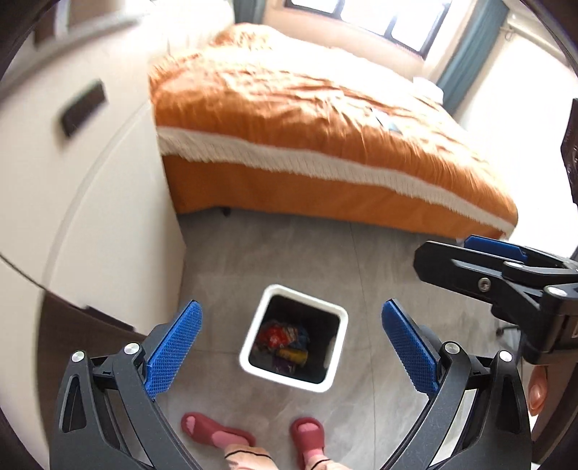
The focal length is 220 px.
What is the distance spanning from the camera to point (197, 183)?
0.634m

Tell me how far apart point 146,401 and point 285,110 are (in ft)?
2.062

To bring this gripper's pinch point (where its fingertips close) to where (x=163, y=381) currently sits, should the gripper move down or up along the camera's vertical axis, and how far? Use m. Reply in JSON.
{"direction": "down", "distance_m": 0.021}

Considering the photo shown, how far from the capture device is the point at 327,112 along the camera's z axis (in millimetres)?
560

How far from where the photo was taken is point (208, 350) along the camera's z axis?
25.26 inches

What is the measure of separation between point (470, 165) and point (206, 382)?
54.50 inches

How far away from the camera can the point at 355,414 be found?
608 mm

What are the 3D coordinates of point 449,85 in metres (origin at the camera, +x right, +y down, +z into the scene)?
(1.727, -1.694, 1.464)

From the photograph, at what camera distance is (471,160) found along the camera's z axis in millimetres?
778

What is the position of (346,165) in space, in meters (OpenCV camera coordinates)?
(0.167, -0.226, 0.614)

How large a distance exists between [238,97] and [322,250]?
0.673 metres

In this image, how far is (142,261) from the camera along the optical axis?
35.3cm

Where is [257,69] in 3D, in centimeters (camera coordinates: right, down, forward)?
(-11.9, -64.1, 64.2)

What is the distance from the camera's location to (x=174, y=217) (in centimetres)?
54.3

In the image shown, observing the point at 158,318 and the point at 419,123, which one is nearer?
the point at 158,318

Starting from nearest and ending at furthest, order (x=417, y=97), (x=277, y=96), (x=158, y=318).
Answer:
1. (x=158, y=318)
2. (x=277, y=96)
3. (x=417, y=97)

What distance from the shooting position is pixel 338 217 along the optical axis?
860 millimetres

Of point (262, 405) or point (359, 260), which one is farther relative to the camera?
point (359, 260)

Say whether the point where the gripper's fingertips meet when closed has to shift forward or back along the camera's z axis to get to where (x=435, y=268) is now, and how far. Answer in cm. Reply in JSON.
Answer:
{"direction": "back", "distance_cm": 4.6}

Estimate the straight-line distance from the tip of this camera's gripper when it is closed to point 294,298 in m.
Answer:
0.383

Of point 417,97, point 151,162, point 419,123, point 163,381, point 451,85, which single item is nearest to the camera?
point 163,381

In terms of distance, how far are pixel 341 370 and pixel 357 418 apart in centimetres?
21.6

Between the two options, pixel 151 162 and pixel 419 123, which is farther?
pixel 419 123

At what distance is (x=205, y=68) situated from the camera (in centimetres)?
57.5

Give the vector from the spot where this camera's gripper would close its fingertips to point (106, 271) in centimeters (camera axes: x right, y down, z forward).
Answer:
(-24.9, 0.5, 9.5)

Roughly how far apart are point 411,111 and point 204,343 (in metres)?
1.318

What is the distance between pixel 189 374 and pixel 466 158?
144.7 centimetres
